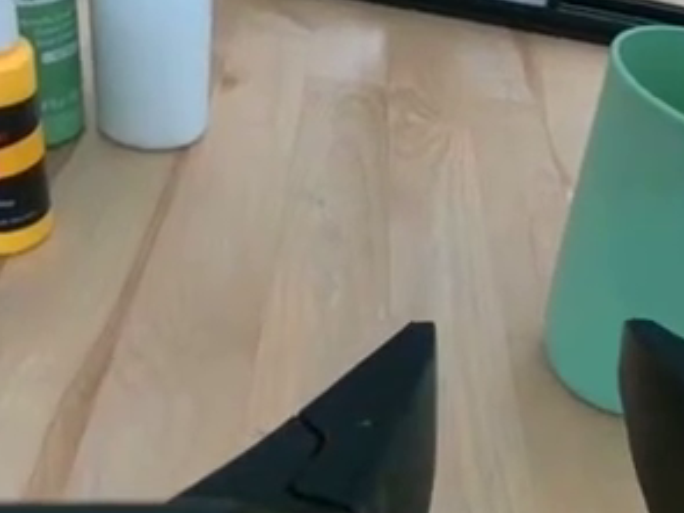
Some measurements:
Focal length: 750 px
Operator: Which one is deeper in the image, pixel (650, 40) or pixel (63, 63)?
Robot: pixel (63, 63)
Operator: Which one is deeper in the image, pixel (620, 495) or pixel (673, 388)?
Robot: pixel (620, 495)
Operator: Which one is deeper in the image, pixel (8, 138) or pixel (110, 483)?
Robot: pixel (8, 138)
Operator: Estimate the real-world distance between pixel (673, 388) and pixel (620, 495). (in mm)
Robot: 182 millimetres
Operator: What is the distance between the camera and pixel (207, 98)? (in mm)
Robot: 364 millimetres
